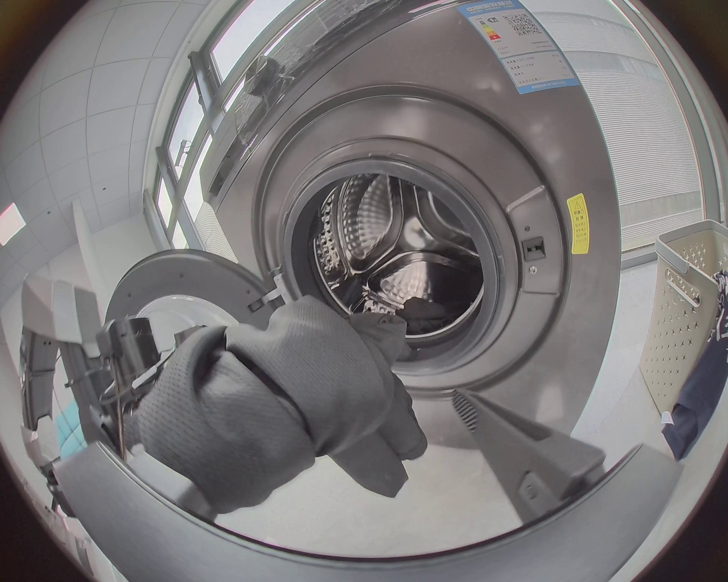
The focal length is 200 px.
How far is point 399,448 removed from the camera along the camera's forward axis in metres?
0.164

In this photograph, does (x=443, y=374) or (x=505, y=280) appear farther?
(x=443, y=374)

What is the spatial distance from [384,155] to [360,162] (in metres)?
0.028

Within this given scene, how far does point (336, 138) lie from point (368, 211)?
34.4cm

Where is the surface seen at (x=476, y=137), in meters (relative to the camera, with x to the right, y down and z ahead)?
(0.098, -0.134, 0.132)

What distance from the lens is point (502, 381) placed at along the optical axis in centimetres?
23.0

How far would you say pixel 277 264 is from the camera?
34.2 centimetres

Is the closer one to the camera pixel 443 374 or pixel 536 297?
pixel 536 297

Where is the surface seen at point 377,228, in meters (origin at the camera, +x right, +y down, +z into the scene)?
(0.036, -0.171, 0.533)

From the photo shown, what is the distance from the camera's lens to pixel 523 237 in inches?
6.08

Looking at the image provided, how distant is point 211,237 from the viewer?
5.962 ft

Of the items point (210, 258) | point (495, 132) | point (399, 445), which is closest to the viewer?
point (495, 132)

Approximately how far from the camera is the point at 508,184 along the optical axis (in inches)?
5.50

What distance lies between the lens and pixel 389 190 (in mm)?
467

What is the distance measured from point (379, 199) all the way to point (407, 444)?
51.5 centimetres

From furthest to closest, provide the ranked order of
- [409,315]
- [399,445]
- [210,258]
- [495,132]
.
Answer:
[409,315], [210,258], [399,445], [495,132]

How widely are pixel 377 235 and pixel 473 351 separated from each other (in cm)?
40.3

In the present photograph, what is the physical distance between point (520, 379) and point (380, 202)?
487 mm

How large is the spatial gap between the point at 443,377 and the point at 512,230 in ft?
0.774

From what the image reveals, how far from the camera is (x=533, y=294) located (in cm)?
17.0

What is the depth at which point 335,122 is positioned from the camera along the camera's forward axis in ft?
0.578

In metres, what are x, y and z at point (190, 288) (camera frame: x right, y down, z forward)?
(-0.307, -0.003, 0.278)
